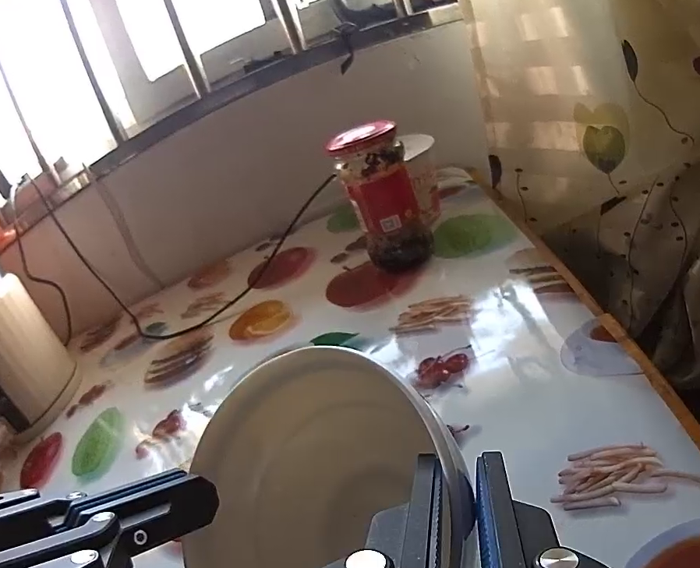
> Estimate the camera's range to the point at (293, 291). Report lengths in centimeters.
Close to 50.9 cm.
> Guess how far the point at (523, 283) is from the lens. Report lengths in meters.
Around 0.362 m.
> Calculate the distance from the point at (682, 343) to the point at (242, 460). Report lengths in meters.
Just about 0.468 m.
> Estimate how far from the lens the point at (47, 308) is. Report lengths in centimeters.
Maybe 68.3 cm.
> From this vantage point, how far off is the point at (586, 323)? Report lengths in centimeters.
I'd estimate 29.6 cm.
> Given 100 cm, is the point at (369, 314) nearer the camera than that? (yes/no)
Yes
